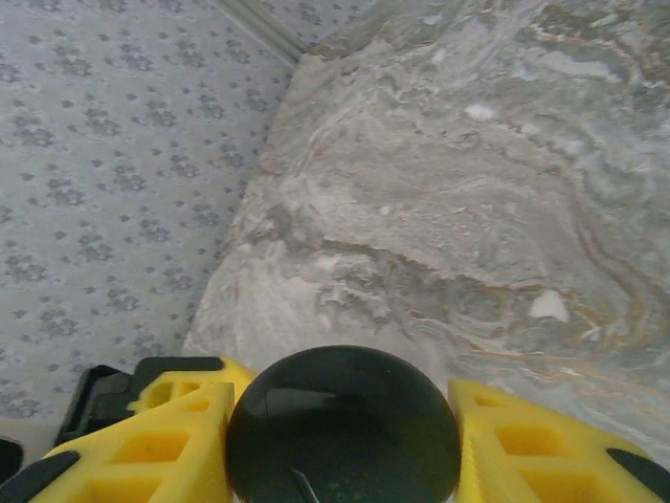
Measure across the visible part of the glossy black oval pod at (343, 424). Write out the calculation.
Physical size ≈ 4.4 cm
Edges: (229, 424), (455, 424)
Size in pixels = 455 - 229 = 226 px
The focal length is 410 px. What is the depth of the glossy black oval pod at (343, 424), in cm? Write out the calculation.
Distance = focal length * physical size / size in pixels = 410 * 4.4 / 226 = 8.0 cm
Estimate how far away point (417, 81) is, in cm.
42.2
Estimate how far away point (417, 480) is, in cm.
7.5
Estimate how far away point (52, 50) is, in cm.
55.5
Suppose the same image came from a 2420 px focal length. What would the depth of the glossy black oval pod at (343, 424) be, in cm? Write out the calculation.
Distance = focal length * physical size / size in pixels = 2420 * 4.4 / 226 = 47.1 cm
